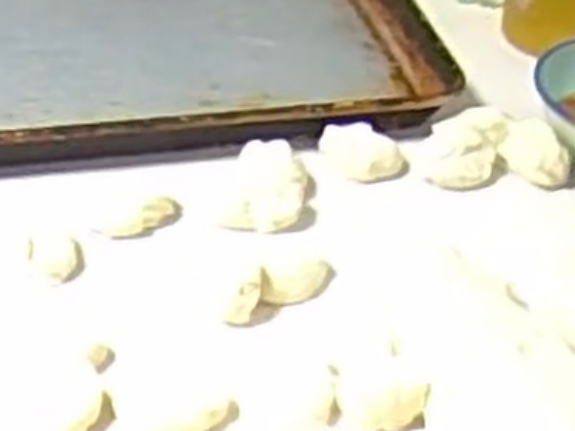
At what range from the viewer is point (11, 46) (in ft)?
3.562

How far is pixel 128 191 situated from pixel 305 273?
0.165 meters

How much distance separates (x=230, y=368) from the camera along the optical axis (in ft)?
2.520

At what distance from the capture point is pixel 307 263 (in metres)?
0.853

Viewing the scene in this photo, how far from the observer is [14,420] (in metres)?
0.716

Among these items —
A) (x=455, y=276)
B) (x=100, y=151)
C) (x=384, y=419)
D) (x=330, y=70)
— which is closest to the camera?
(x=384, y=419)

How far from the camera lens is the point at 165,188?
0.927m

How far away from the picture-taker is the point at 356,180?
95.4 centimetres

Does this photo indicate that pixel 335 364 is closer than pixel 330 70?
Yes

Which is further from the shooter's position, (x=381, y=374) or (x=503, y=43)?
(x=503, y=43)

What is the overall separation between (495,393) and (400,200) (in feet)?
0.745

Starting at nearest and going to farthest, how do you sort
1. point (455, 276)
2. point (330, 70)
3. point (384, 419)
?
point (384, 419)
point (455, 276)
point (330, 70)

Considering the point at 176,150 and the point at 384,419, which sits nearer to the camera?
the point at 384,419

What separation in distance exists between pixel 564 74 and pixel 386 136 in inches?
5.86

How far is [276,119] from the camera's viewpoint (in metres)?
0.956

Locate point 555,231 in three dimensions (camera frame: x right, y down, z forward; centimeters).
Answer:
(19.3, 1.2, 88.7)

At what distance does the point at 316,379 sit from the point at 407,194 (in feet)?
0.741

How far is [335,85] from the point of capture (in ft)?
3.478

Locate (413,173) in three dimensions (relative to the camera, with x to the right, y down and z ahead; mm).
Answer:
(98, -33, 946)

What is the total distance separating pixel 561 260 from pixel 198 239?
25.8cm

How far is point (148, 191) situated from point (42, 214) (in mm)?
86

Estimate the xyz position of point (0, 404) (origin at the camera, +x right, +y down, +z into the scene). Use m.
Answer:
(-0.177, 0.117, 0.727)

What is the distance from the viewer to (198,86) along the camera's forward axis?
41.78 inches
